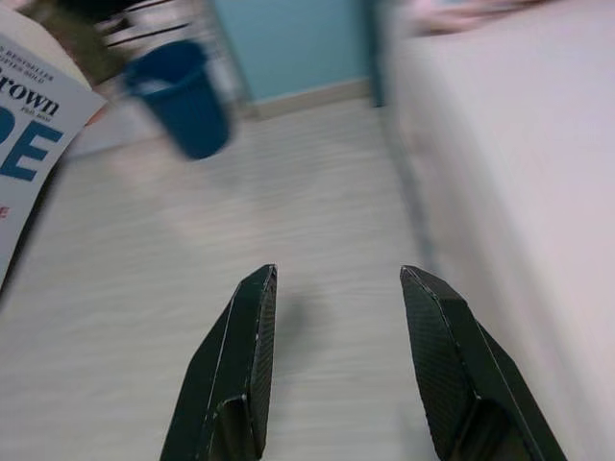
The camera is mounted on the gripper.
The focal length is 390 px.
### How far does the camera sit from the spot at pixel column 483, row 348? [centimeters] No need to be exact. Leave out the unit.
7

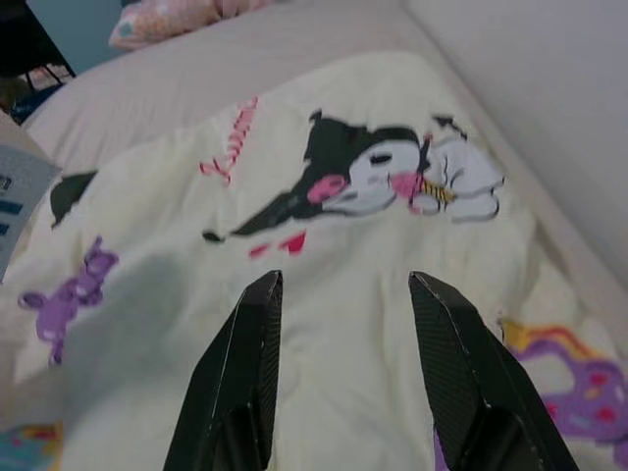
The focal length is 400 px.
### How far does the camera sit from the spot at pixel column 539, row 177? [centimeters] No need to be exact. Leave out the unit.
43

